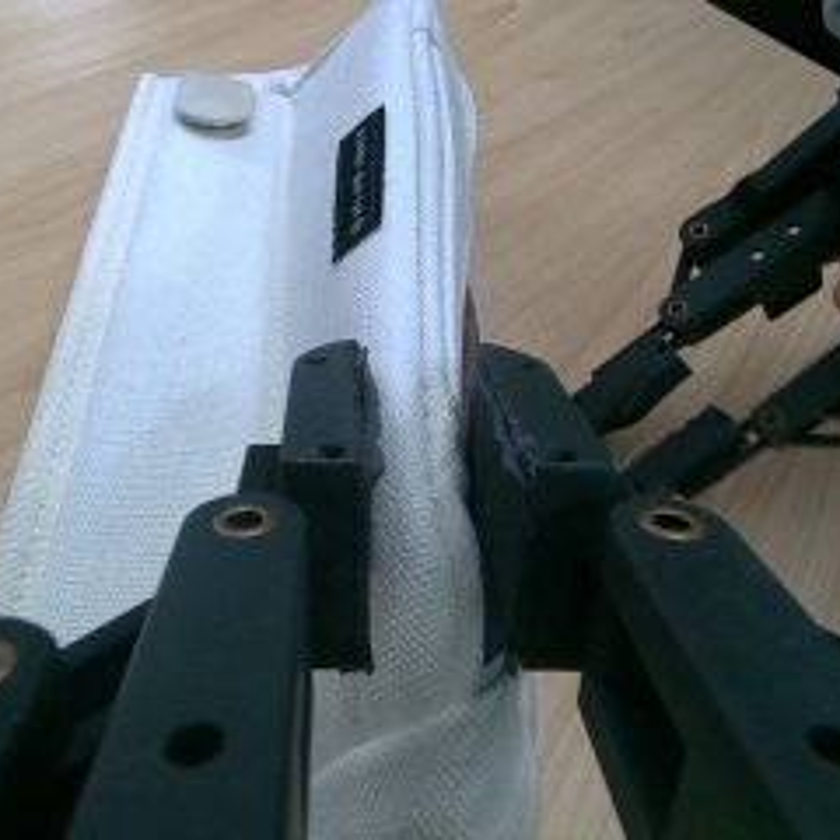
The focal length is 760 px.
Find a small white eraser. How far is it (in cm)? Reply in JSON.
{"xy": [215, 96], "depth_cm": 24.9}
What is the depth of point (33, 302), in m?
0.208
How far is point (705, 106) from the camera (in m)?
0.375
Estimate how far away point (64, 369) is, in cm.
19.2
